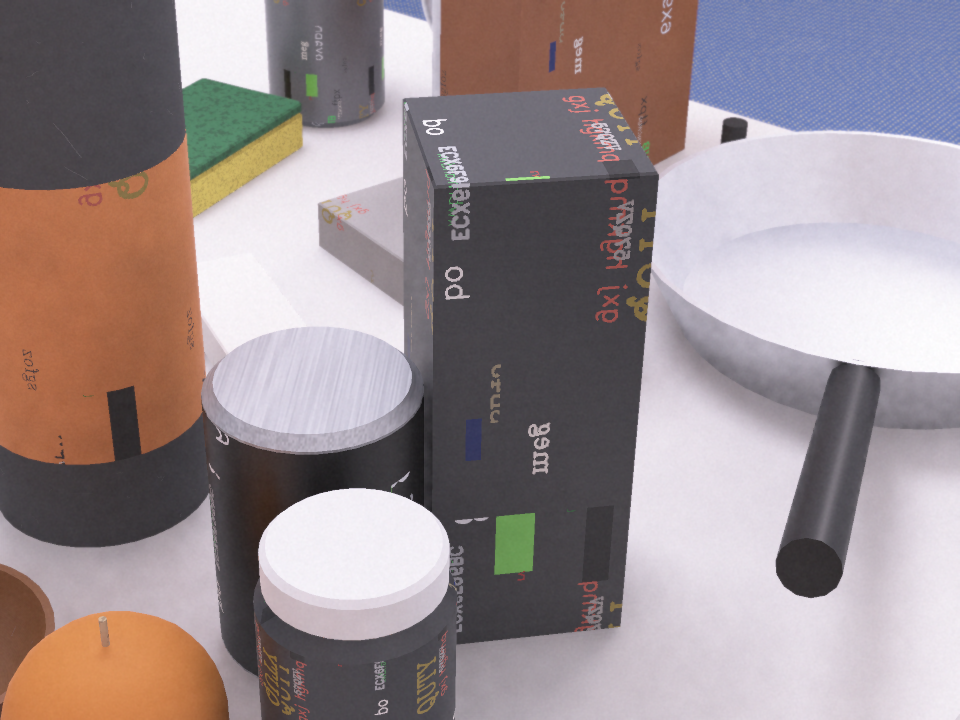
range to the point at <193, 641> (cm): 52
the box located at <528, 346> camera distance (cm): 54
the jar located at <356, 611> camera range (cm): 46
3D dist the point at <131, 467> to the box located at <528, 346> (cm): 18
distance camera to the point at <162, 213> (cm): 59
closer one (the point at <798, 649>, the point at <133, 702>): point at <133, 702>
